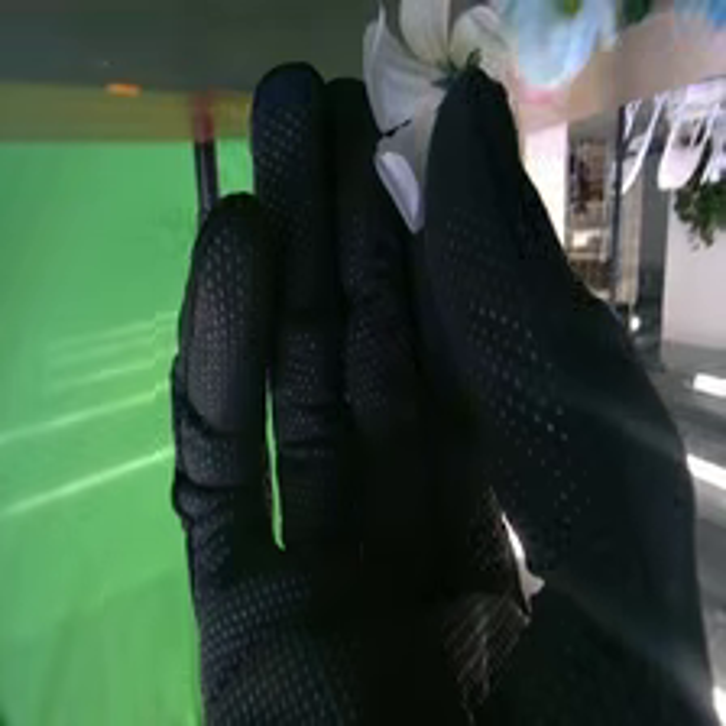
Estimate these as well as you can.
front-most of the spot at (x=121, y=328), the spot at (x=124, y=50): spot at (x=124, y=50)
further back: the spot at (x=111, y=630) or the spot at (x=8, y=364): spot at (x=111, y=630)
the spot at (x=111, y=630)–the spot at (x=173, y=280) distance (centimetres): 60.8
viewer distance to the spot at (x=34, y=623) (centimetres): 97.4
